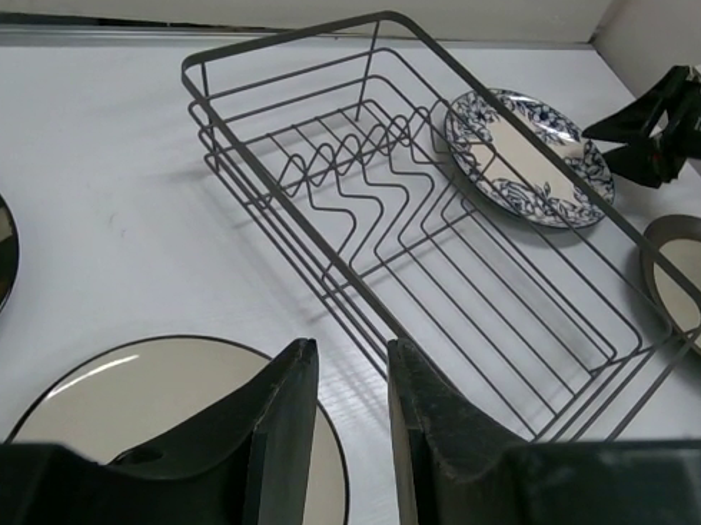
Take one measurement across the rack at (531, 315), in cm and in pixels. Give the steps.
Physical size ≈ 47.4 cm
Opposite edges: (235, 44), (631, 417)
Size in the image = √((631 − 235)² + (417 − 44)²) = 544 px
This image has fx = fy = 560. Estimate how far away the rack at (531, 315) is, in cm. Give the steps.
Depth = focal length × physical size ÷ size in the image = 560 × 47.4 ÷ 544 = 48.8 cm
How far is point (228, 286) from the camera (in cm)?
44.7
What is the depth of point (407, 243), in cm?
53.3
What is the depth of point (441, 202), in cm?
58.0
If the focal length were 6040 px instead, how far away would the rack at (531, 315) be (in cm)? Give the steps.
Depth = focal length × physical size ÷ size in the image = 6040 × 47.4 ÷ 544 = 526.3 cm
